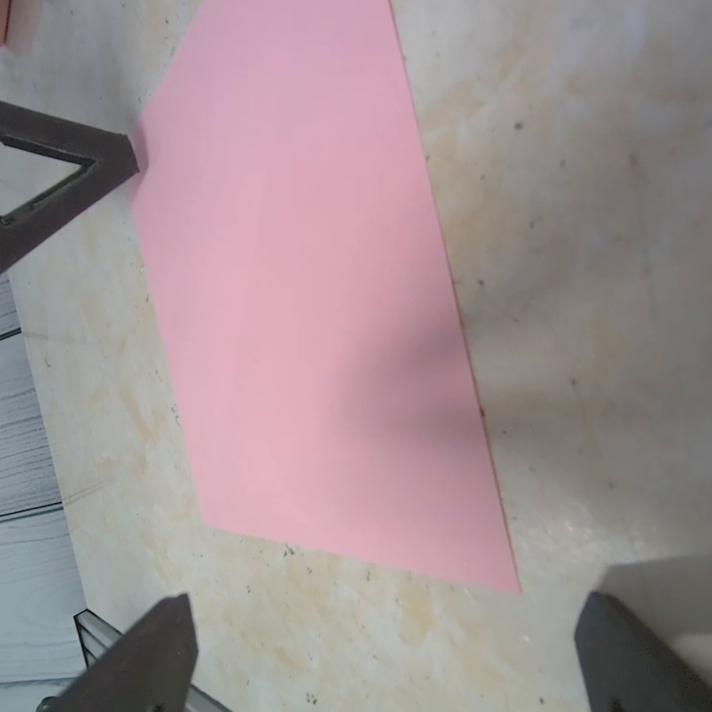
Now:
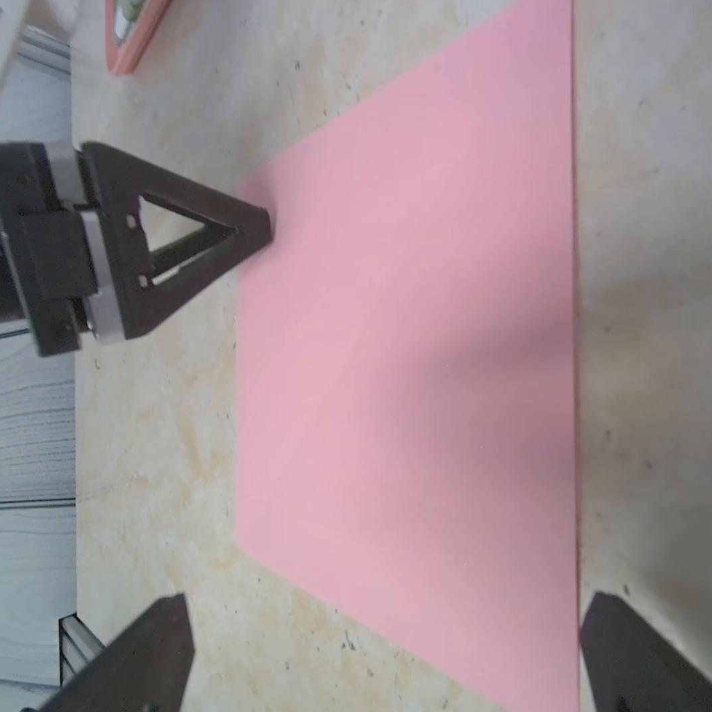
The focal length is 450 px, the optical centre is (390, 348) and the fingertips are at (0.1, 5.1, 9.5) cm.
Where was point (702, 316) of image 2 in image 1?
[500, 110]
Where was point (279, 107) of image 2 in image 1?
[129, 30]
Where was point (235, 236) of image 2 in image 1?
[95, 167]
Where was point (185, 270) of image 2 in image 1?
[40, 208]
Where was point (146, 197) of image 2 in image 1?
out of view
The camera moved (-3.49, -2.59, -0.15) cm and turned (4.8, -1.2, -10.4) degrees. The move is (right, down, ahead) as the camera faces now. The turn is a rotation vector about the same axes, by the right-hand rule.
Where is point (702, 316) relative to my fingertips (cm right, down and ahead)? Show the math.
In image 1: (500, 110)
Lens distortion: small
Corrected for the turn = (500, 110) rotated by (-4.8, 1.2, 10.4) degrees = (542, 178)
Disparity in x = 542 - 702 = -160 px
Pixels from centre = 542 - 390 = 152 px
Depth = (focal length · move right - pixels from centre · move ahead) / disparity = (450 · (-3.49) - 152 · (-0.15)) / (-160) = (-1570.5 - (-22.8)) / (-160) = -1547.7 / (-160) = 9.7 cm
Right of the camera = (x - centre x) · depth / focal length = (702 - 390) · 9.7 / 450 = 6.7 cm
Down from the camera = (y - centre y) · depth / focal length = (316 - 348) · 9.7 / 450 = -0.7 cm
Offset = (right, down, depth) - fingertips = (6.7, -0.7, 9.7) - (0.1, 5.1, 9.5) = (6.6, -5.8, 0.2) cm
Between the fingers? no
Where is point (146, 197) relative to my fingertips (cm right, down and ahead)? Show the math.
In image 1: out of view, so can't triangulate
Depth ≈ 17.9 cm
Right of the camera ≈ -9.7 cm
Down from the camera ≈ -5.6 cm
Offset = (right, down, depth) - fingertips = (-9.7, -5.6, 17.9) - (0.1, 5.1, 9.5) = (-9.8, -10.7, 8.4) cm
Between the fingers? no
